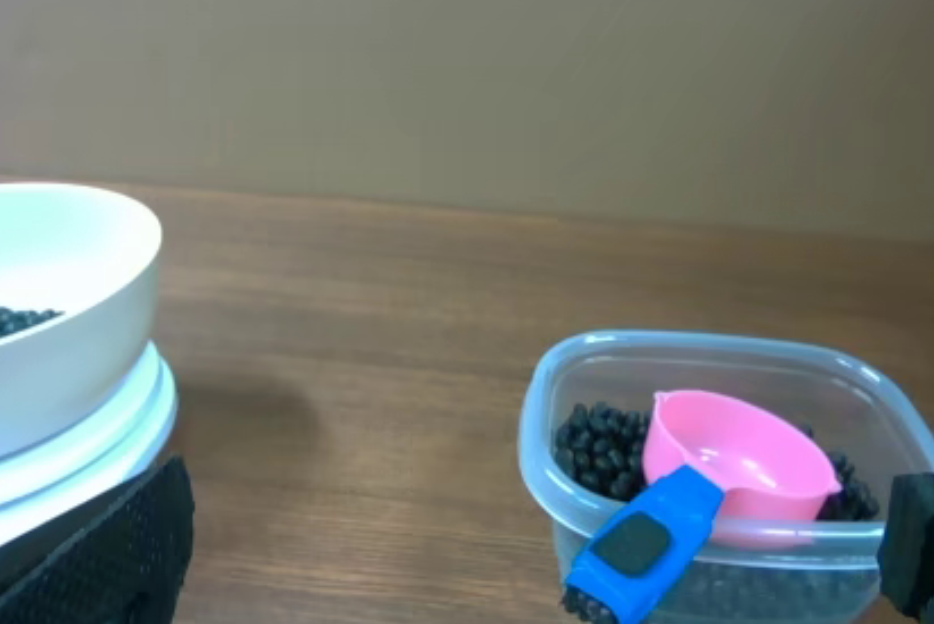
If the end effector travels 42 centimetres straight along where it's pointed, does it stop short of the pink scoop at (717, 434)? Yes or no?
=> No
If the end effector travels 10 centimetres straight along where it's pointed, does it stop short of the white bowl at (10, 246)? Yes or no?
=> Yes
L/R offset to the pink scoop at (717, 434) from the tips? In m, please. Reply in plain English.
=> The lateral move that lines the hand up with the pink scoop at (717, 434) is 0.070 metres to the right.
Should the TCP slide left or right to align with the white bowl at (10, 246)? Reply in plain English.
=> Measured against the claw, the white bowl at (10, 246) lies left.
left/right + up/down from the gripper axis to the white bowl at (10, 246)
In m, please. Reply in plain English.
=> The alignment correction needed for the white bowl at (10, 246) in the tool frame is 0.277 metres to the left and 0.087 metres down.
